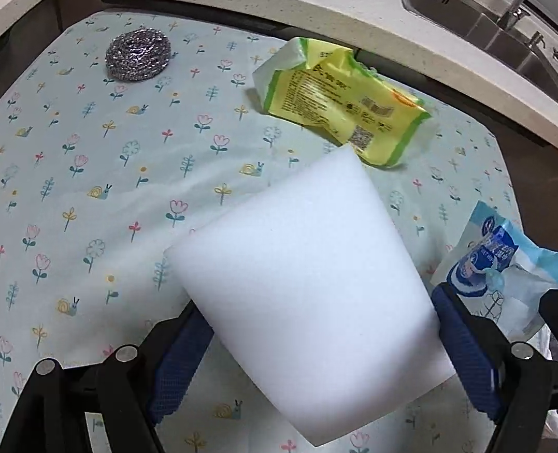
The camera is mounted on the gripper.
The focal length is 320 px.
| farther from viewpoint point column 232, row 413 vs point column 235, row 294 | point column 232, row 413 |
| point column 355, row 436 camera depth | 0.19 m |
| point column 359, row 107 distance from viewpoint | 0.27 m |
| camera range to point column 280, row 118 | 0.31 m |
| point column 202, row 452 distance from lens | 0.17 m |
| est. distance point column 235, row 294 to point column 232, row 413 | 0.14 m |
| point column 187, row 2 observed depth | 0.34 m |
